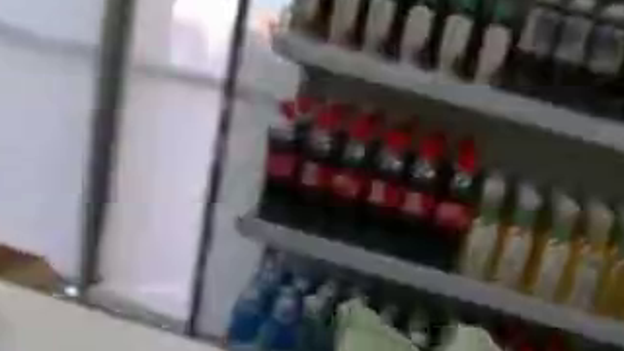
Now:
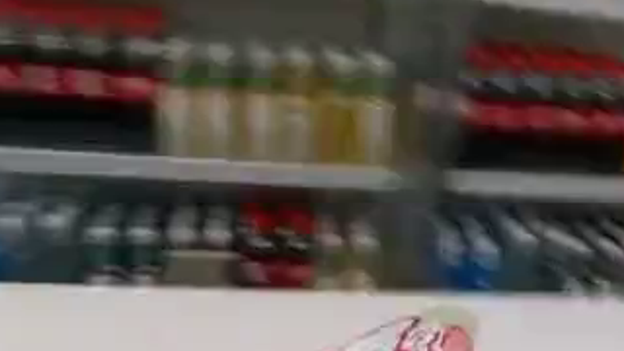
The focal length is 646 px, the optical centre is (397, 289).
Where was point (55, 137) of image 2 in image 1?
[371, 240]
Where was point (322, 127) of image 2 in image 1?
[607, 282]
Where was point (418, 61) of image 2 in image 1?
out of view
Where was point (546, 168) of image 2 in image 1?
out of view
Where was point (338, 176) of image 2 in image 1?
[611, 331]
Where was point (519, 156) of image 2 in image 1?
out of view
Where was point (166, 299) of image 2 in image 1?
out of view
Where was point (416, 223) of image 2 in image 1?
out of view
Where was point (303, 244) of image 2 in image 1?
out of view
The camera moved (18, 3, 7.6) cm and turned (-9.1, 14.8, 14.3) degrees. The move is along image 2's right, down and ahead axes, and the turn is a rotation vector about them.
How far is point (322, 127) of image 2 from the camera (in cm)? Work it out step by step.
Same point in image 1: (607, 282)
Lens distortion: small
With the camera's turn undone = (607, 282) rotated by (9.1, -14.8, -14.3) degrees = (416, 151)
Parallax in x = 416 - 322 = 94 px
Pixels from centre = 416 - 397 = 19 px
Depth = (focal length · move right - pixels from centre · move ahead) / parallax = (646 · 18 - 19 · 7.6) / 94 = (11628 - 144.4) / 94 = 11483.6 / 94 = 122.2 cm
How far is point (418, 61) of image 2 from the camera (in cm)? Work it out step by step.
Same point in image 1: out of view, so can't triangulate
Depth by eye ≈ 115.7 cm
